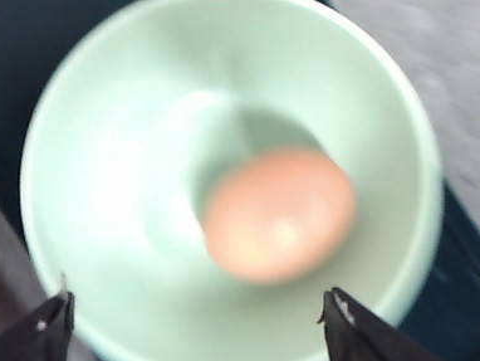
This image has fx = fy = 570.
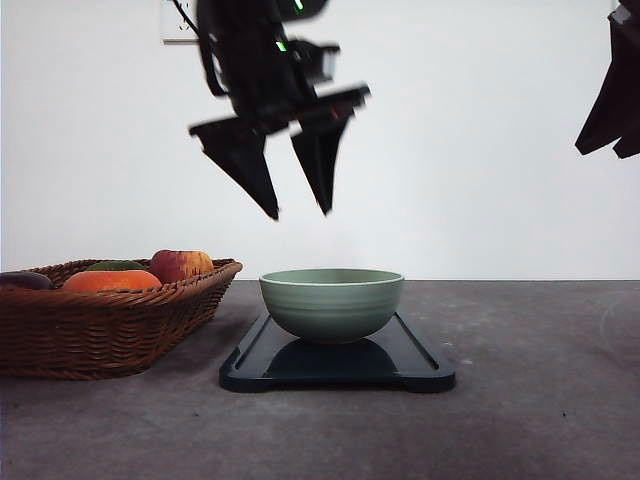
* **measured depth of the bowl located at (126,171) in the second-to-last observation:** 23.4 cm.
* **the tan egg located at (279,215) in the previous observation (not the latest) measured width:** 6.4 cm.
